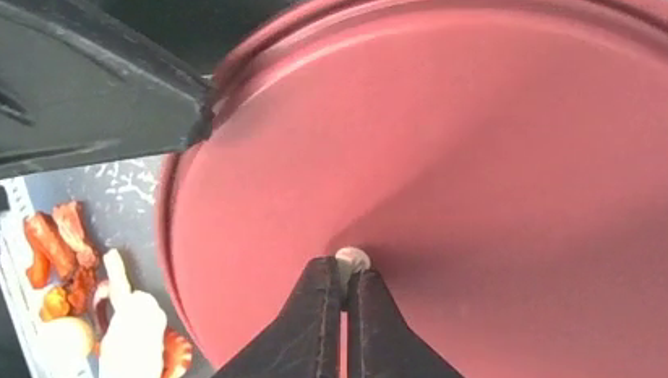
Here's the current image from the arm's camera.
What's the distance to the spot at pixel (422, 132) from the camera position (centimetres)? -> About 13.0 centimetres.
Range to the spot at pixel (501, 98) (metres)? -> It's 0.125 metres away.
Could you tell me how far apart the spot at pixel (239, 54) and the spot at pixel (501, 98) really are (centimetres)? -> About 4.8 centimetres, straight-line.
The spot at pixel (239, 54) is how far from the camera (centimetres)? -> The depth is 13.0 centimetres.
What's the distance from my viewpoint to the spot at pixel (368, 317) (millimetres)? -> That's 108 millimetres.
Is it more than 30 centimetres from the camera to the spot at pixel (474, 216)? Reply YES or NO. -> NO
